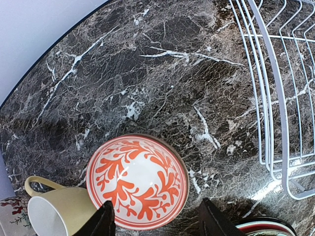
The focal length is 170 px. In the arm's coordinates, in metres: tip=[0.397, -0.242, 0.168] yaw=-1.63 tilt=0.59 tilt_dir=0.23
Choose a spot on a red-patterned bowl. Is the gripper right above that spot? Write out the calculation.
Red-patterned bowl: pixel (138, 182)
Going straight down, the gripper lands at: (172, 176)
Offset right in the picture ≈ -0.049 m
Offset up in the picture ≈ -0.014 m
Picture right, in the arm's axes = (cos(yaw), sin(yaw)) = (cos(-1.63), sin(-1.63)) = (-0.059, -0.998)
Picture up, in the arm's axes = (-sin(yaw), cos(yaw)) = (0.998, -0.059)
Move = offset right × picture right + offset up × picture up = -0.049 × (-0.059, -0.998) + (-0.014) × (0.998, -0.059) = (-0.011, 0.050) m
Goal = tip + move = (0.397, -0.242) + (-0.011, 0.050) = (0.386, -0.192) m
Length of the move = √((-0.011)² + 0.050²) = 0.051 m
Lined up (within 0.02 m)? 0.051 ≥ 0.02, so no
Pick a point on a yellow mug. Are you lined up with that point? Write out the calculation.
Yellow mug: pixel (59, 212)
Going straight down, the gripper lands at: (172, 176)
Offset right in the picture ≈ -0.131 m
Offset up in the picture ≈ -0.047 m
Picture right, in the arm's axes = (cos(yaw), sin(yaw)) = (cos(-1.63), sin(-1.63)) = (-0.059, -0.998)
Picture up, in the arm's axes = (-sin(yaw), cos(yaw)) = (0.998, -0.059)
Move = offset right × picture right + offset up × picture up = -0.131 × (-0.059, -0.998) + (-0.047) × (0.998, -0.059) = (-0.039, 0.134) m
Goal = tip + move = (0.397, -0.242) + (-0.039, 0.134) = (0.358, -0.108) m
Length of the move = √((-0.039)² + 0.134²) = 0.140 m
Lined up (within 0.02 m)? 0.140 ≥ 0.02, so no
